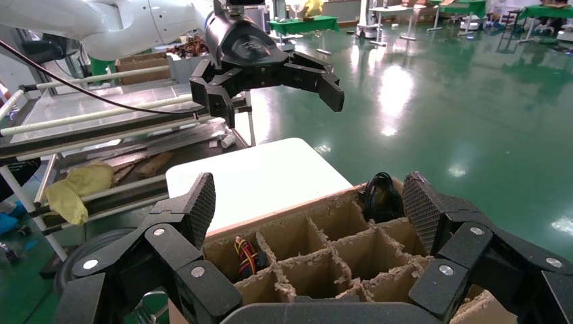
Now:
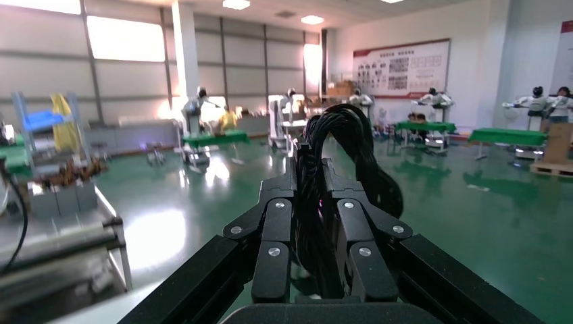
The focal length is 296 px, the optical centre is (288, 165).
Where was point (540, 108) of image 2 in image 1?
out of view
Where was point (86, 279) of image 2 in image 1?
[215, 137]
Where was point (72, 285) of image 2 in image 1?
[206, 141]
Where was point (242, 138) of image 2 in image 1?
[330, 24]
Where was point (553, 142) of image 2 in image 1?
out of view
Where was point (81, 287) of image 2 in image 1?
[212, 142]
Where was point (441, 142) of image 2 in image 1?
out of view
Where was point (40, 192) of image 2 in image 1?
[178, 58]
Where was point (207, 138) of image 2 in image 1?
[295, 22]
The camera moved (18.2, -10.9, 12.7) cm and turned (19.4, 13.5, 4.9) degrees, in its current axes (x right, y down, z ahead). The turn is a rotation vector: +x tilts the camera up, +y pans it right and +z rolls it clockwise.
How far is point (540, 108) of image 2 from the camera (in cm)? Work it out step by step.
Match in image 1: out of view, so can't triangulate
Depth ~ 564.0 cm
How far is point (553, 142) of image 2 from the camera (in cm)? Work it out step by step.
Match in image 1: out of view, so can't triangulate
Depth ~ 517.2 cm
